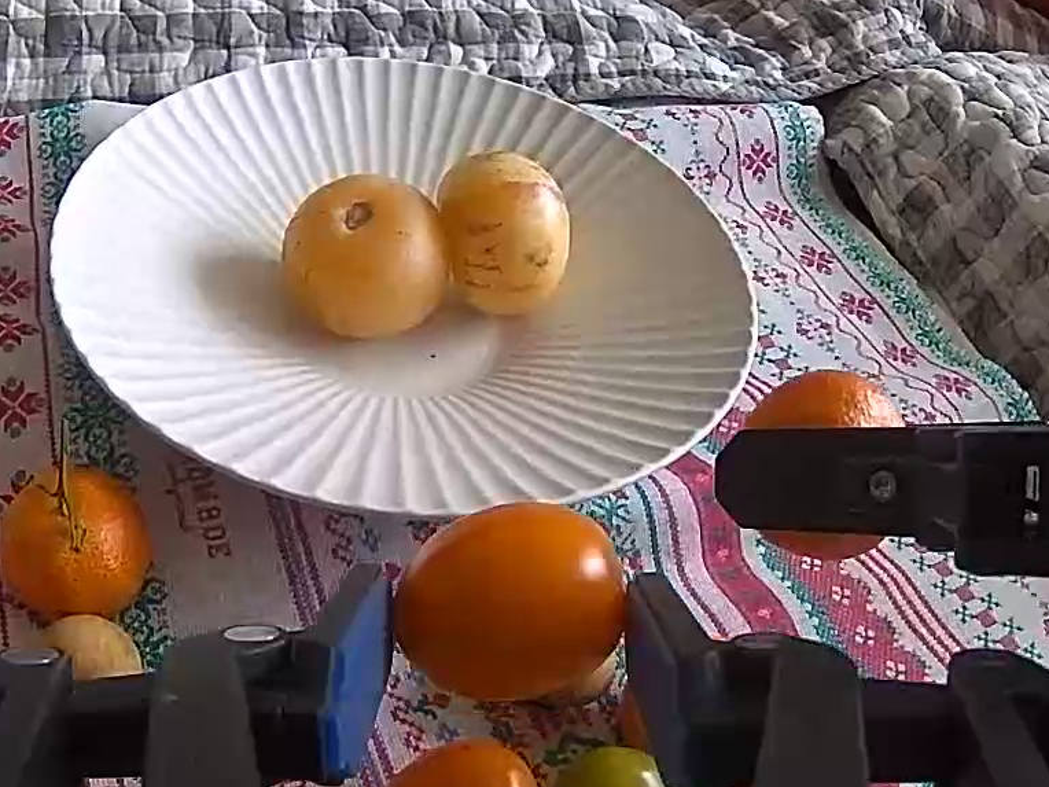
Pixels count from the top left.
**Question:** Depth check: is the tan round fruit at pixel column 365, row 243 closer to or farther from the camera than the orange tomato at pixel column 510, row 603 is? Answer closer or farther.
**Answer:** farther

**Question:** Check this for me: is the tan round fruit at pixel column 365, row 243 narrower than 8 cm? True or false?
**Answer:** true

**Question:** To get to the white plate at pixel column 471, row 411, which way along the depth axis does the orange tomato at pixel column 510, row 603 move, closer to the camera or farther from it?
**Answer:** farther

**Question:** Picture-wise, does getting the white plate at pixel column 471, row 411 to the tan round fruit at pixel column 365, row 243 require moving it down or up?
**Answer:** up

**Question:** In this photo, would you say the tan round fruit at pixel column 365, row 243 is down or up from the orange tomato at pixel column 510, row 603?
**Answer:** up

